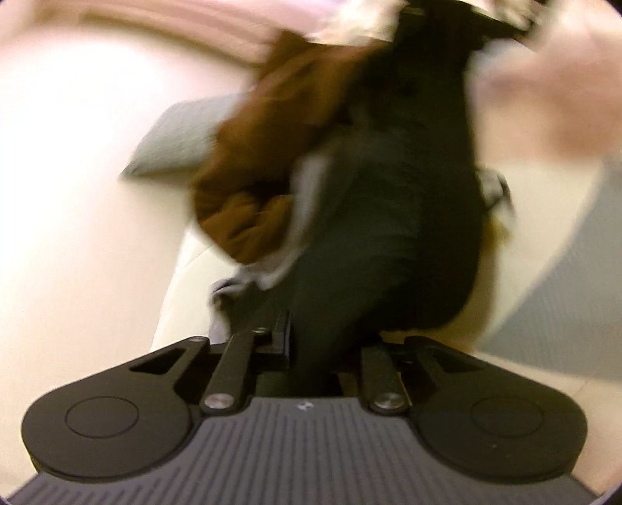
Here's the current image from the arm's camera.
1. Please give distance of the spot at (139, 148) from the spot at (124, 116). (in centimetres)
29.5cm
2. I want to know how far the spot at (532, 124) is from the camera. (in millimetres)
135mm
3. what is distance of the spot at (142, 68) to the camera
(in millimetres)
1077mm
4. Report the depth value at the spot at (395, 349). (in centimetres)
9.0cm
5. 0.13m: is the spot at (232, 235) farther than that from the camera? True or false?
True
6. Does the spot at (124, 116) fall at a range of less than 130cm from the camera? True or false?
True
